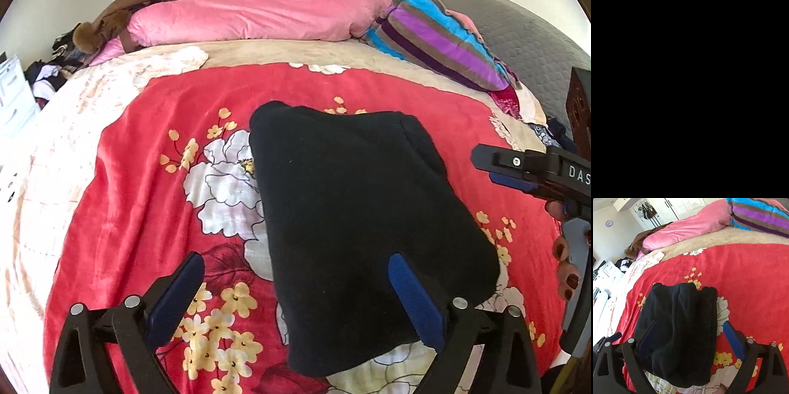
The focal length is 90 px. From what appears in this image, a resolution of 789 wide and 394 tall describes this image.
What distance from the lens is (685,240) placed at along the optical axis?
59.8cm

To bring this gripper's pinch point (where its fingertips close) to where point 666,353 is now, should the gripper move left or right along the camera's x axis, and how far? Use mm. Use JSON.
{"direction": "left", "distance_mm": 43}

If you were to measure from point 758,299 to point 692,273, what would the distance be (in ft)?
0.751

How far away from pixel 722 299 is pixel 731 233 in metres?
0.472

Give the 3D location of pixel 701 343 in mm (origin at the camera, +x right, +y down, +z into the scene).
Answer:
(19, 84, 148)

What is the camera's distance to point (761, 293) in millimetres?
175

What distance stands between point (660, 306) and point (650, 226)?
3.456m

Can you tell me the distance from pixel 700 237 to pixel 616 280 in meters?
1.618

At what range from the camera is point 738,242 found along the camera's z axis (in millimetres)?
342

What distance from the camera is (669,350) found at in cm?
13.5

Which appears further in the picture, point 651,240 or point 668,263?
point 651,240

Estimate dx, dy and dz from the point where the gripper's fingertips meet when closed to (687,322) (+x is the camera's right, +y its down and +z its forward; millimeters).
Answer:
(-7, 9, 34)

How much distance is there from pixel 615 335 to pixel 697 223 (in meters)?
0.737

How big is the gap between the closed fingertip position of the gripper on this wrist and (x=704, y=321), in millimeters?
49

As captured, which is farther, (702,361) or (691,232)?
(691,232)

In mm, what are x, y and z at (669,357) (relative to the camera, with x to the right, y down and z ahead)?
(-37, 104, 128)

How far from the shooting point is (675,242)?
2.074 ft

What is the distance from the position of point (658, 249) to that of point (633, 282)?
43.6 centimetres

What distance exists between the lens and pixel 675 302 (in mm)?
182

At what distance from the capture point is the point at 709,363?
13.0cm

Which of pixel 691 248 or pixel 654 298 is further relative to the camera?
pixel 691 248

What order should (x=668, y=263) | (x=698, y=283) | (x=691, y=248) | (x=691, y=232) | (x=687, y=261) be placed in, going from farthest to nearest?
(x=691, y=232)
(x=691, y=248)
(x=668, y=263)
(x=687, y=261)
(x=698, y=283)

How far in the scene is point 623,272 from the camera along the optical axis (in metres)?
1.412

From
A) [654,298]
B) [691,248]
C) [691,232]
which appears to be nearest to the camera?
[654,298]

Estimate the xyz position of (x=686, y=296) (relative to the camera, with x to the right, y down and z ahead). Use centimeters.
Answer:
(-0.8, 0.1, 18.1)

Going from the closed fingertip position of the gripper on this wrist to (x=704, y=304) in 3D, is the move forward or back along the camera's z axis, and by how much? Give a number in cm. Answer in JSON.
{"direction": "forward", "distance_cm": 6.2}

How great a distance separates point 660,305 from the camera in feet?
0.691
